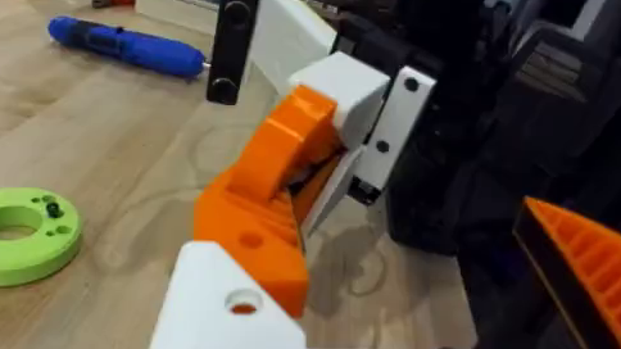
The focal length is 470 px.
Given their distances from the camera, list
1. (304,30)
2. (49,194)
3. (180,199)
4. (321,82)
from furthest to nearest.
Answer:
(180,199) → (49,194) → (304,30) → (321,82)

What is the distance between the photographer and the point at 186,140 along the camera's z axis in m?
0.506

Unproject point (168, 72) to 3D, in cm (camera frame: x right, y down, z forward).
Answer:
(-19.0, -13.6, 62.7)

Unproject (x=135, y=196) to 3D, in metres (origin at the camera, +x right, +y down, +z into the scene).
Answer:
(-0.152, 0.020, 0.404)

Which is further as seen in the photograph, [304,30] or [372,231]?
[372,231]

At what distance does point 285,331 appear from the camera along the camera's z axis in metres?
0.128

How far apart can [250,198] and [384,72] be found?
0.369 feet

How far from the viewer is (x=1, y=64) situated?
1.771 feet

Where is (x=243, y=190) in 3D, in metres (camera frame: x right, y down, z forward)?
(-0.024, 0.006, 0.164)

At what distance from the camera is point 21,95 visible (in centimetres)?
49.4

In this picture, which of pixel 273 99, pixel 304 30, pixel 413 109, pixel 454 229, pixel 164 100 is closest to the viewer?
pixel 413 109

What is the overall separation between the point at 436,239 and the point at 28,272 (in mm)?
334

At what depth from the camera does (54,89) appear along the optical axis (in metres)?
0.525

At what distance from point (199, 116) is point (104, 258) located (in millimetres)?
258

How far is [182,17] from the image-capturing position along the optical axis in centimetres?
82.5

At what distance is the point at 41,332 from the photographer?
0.275 m

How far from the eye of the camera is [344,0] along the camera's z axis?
1.598 m

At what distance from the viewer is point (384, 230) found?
45.8 cm

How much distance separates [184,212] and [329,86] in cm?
24.6

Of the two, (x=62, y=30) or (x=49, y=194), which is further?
(x=62, y=30)

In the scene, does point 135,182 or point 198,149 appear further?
point 198,149

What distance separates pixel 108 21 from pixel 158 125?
34.6 centimetres
